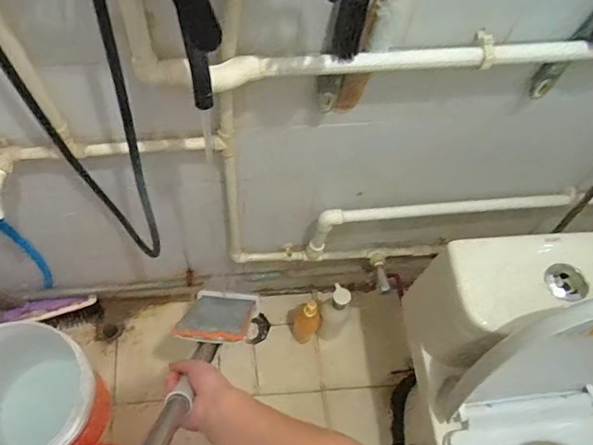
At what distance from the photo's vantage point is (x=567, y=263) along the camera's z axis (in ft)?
2.88

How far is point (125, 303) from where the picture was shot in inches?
55.83

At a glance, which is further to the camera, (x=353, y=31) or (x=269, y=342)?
(x=269, y=342)

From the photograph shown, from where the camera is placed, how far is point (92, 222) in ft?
3.35

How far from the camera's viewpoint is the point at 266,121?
846 millimetres

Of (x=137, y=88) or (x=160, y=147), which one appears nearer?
(x=137, y=88)

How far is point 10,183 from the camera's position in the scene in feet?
2.77

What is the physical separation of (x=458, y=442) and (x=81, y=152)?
0.86m

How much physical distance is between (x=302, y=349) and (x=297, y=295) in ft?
0.54

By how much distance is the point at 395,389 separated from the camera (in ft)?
4.46

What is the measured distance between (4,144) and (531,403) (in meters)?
1.07

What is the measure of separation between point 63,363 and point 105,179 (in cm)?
61.1

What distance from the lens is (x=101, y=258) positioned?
114.8cm

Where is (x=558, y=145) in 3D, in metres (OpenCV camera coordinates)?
(0.508, -0.146, 1.006)

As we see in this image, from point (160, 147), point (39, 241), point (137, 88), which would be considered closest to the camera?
point (137, 88)

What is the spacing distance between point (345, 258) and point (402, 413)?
492 millimetres

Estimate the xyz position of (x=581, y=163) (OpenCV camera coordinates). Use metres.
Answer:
(0.607, -0.122, 1.107)

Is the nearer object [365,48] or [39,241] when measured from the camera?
[365,48]

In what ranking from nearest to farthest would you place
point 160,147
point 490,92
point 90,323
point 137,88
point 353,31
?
1. point 353,31
2. point 137,88
3. point 160,147
4. point 490,92
5. point 90,323

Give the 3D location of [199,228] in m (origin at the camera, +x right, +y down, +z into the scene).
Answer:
(-0.236, 0.017, 1.106)

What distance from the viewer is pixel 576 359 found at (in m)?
1.08

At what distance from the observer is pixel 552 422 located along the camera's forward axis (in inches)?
36.63

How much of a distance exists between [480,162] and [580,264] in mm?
268
